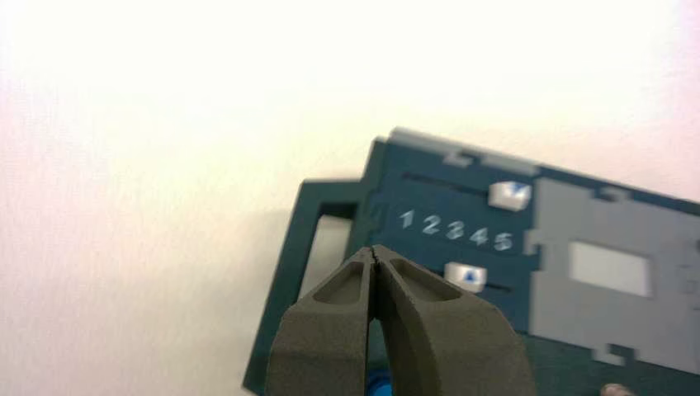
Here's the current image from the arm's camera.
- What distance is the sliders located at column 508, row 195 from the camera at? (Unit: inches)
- approx. 8.3 in
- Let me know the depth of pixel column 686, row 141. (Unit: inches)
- approx. 14.2 in
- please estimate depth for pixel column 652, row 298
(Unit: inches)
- approx. 8.4 in
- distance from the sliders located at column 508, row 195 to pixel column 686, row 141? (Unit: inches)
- approx. 11.6 in
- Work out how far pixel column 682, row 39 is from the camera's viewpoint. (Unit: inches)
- approx. 16.0 in
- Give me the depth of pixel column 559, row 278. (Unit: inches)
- approx. 8.3 in
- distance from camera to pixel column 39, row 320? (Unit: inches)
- approx. 10.1 in
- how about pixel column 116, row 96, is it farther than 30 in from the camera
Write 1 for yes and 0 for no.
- 0
